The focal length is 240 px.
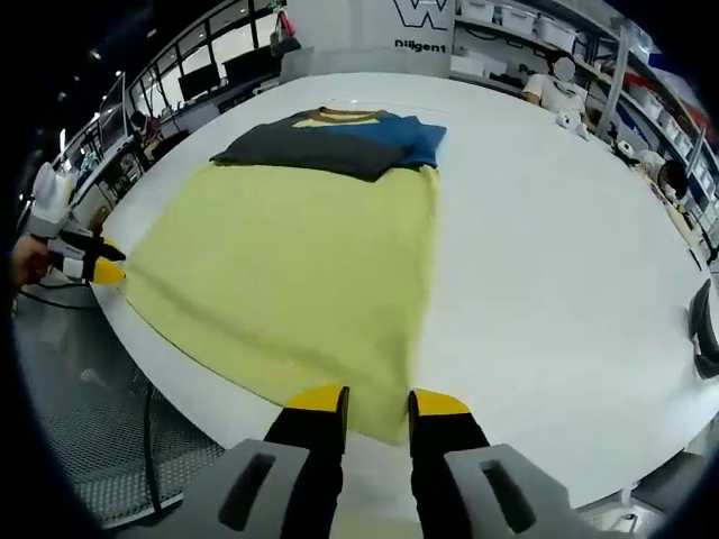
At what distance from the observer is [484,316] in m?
0.142

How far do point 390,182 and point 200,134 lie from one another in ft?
2.112

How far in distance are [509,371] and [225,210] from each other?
11.45 inches

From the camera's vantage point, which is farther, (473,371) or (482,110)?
(482,110)

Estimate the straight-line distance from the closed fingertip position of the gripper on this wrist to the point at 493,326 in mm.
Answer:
72

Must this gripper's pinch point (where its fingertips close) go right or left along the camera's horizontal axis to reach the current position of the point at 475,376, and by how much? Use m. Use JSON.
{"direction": "right", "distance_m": 0.048}

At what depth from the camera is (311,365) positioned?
0.129m

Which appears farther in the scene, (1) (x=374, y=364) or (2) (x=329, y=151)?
(2) (x=329, y=151)

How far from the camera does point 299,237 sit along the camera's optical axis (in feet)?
0.597

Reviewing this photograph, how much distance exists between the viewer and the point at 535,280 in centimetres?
15.6

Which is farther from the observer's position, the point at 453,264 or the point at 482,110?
the point at 482,110

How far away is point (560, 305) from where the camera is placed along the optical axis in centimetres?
14.2

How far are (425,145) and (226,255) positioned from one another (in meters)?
0.251

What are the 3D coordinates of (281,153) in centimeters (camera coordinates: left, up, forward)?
(12.3, 17.1, 26.5)

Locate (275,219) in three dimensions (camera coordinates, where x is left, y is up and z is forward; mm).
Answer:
(88, 56, 195)

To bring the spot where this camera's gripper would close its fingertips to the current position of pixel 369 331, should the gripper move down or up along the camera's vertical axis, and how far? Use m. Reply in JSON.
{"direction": "up", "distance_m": 0.025}

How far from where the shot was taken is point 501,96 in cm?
58.5

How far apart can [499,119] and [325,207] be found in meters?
0.468

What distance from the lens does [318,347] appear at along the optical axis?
13.4 cm

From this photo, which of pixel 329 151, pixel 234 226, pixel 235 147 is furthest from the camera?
pixel 235 147

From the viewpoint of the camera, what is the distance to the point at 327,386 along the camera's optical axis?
101 millimetres

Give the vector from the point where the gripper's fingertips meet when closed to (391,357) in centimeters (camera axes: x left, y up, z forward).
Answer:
(0.1, 1.2, 0.2)

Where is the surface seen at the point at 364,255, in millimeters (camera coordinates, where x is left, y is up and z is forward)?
(7, 19, 170)

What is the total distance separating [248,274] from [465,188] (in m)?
0.217

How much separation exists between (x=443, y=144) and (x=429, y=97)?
1.052 feet

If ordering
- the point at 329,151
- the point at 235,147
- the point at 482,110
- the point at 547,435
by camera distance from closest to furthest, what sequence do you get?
1. the point at 547,435
2. the point at 329,151
3. the point at 235,147
4. the point at 482,110

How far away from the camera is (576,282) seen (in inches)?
6.02
